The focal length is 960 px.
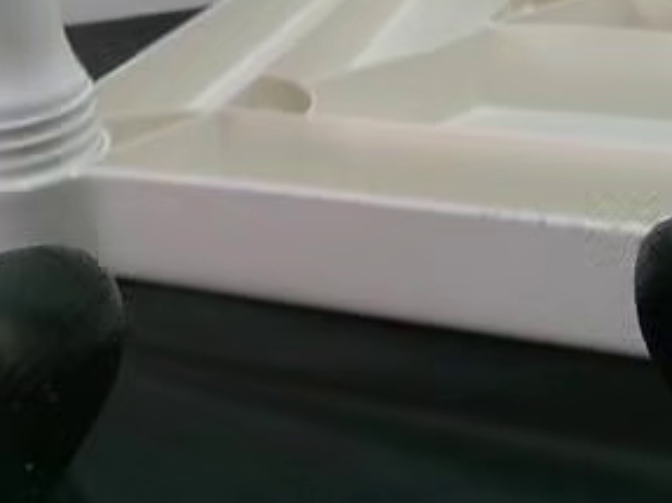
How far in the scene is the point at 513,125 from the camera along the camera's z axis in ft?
1.26

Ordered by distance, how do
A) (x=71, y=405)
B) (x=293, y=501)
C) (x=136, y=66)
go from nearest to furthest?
(x=71, y=405) → (x=293, y=501) → (x=136, y=66)

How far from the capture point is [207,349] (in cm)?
27.4

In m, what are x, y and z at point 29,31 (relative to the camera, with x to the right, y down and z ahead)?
(-0.087, -0.062, 0.264)

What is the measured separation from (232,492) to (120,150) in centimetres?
11.9

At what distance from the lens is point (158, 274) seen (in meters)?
0.30

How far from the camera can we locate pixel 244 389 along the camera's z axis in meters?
0.26

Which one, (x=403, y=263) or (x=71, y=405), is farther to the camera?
(x=403, y=263)

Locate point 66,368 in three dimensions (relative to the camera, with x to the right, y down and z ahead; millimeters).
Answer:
(-24, 10, 84)

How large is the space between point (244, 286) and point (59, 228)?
5.9 centimetres

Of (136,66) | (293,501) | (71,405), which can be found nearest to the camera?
(71,405)

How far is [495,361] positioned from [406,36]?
25.1 centimetres

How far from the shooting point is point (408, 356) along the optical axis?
271mm

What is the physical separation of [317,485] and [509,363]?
69 millimetres

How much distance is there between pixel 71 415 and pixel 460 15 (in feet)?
1.46

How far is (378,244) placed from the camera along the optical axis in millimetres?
263

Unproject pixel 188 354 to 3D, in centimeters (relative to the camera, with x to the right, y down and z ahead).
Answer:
(-4.2, 2.9, 27.2)

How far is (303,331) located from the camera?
282mm

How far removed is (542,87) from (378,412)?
0.20 m

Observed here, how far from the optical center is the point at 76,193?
282 mm

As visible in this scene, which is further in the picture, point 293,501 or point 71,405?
point 293,501

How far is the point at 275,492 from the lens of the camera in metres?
0.23
